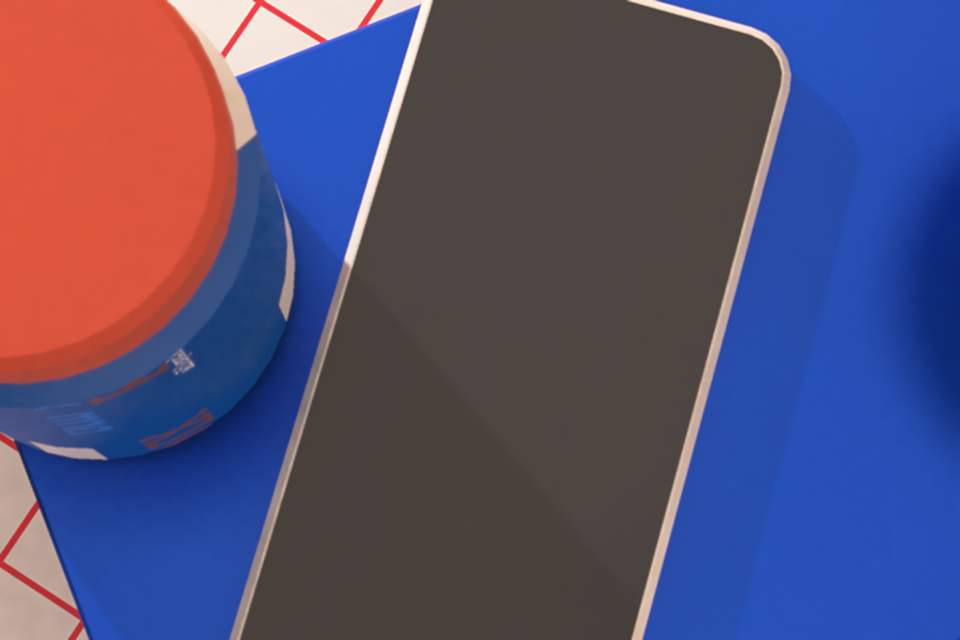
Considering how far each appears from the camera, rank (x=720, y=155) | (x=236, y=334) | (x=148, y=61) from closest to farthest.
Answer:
(x=148, y=61) < (x=236, y=334) < (x=720, y=155)

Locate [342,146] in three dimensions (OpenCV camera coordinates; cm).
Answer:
(-2.7, -3.4, 41.8)

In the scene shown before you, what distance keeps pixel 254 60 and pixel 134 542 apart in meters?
0.145

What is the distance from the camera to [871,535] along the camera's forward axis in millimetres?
406

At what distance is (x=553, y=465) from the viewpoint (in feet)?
1.310

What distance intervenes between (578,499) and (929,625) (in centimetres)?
7.2

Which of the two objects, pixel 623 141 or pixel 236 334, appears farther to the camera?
pixel 623 141

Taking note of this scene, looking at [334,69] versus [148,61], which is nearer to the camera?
[148,61]

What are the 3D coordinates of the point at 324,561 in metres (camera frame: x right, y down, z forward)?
(-0.029, 0.045, 0.396)

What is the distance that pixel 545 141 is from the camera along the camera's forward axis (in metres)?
0.410

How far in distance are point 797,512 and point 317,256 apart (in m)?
0.106

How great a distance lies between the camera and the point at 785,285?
414 millimetres

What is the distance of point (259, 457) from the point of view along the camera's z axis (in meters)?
0.407

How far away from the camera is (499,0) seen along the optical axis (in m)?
0.415

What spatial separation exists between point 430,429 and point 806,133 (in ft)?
0.317

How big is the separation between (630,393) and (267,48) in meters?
0.152

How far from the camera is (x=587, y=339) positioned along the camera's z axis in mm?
403

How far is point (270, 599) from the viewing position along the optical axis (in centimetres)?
39.4

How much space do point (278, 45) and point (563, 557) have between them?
0.167 metres

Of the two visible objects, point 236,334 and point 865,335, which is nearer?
point 236,334

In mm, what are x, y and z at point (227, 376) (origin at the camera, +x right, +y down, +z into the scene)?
(-45, 10, 377)

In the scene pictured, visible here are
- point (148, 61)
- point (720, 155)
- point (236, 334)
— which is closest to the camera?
point (148, 61)

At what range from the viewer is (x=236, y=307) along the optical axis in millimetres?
346
